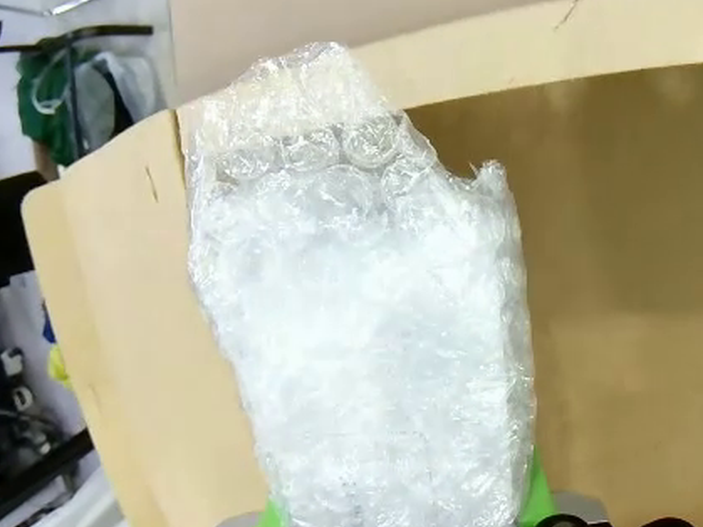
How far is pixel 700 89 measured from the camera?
156 millimetres

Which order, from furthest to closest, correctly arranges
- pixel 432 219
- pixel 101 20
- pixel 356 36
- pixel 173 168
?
pixel 101 20
pixel 356 36
pixel 173 168
pixel 432 219

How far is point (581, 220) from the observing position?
0.606ft

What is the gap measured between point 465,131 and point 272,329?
11.7 cm

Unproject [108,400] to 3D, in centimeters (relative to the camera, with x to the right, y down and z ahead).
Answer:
(-12.6, 6.8, 29.1)

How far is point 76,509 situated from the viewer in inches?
60.35

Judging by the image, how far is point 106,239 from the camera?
0.699 feet

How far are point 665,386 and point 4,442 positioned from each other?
8.699ft

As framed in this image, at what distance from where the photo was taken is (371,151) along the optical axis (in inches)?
3.99

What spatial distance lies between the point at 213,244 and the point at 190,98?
165mm

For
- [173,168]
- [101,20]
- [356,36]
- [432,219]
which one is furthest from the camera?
[101,20]

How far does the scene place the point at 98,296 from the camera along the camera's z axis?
0.826ft

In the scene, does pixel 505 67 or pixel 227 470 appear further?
pixel 227 470

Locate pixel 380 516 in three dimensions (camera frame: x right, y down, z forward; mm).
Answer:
(5, 47, 108)

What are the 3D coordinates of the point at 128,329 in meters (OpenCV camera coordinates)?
(-0.086, 0.024, 0.222)

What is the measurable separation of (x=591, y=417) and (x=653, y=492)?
0.133ft

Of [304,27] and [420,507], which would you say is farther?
[304,27]

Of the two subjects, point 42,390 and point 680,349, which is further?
point 42,390

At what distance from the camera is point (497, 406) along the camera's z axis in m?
0.102

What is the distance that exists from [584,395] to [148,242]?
15.4cm

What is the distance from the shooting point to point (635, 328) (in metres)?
0.185

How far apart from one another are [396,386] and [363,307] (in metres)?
0.015

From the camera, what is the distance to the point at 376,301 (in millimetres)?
101
